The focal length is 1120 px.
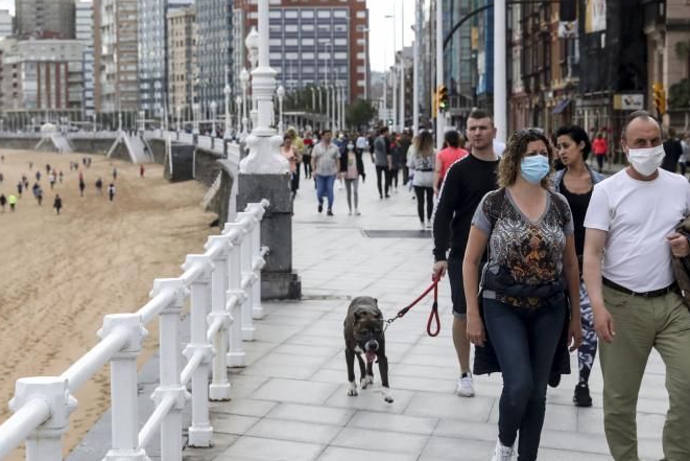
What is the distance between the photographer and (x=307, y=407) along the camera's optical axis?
712 cm

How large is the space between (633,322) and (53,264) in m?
31.4

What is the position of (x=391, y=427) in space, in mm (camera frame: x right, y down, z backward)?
(278, 1164, -6707)

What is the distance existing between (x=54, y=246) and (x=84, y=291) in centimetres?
1433

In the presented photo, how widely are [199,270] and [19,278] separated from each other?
2767cm

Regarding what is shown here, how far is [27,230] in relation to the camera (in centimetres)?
5126

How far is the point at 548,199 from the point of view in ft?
17.9

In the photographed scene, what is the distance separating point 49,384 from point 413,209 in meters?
21.7

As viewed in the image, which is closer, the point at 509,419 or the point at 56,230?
the point at 509,419

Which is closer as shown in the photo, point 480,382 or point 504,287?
point 504,287

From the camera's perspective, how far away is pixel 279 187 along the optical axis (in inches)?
432

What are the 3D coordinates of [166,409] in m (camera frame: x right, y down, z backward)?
(-0.81, 0.81, -5.08)

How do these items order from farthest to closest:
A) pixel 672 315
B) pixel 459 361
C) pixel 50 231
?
pixel 50 231 → pixel 459 361 → pixel 672 315

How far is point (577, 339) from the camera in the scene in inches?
226

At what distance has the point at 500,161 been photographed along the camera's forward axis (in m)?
5.56

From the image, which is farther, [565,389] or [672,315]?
[565,389]

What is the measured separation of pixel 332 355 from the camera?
8.73 metres

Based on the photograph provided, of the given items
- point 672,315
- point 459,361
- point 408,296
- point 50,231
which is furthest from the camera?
point 50,231

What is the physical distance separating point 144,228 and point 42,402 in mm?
39159

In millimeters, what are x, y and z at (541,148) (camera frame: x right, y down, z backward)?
(975, -406, -5595)

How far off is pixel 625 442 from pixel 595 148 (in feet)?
112

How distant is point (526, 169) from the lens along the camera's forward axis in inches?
209

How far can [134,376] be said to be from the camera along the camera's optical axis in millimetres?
4160
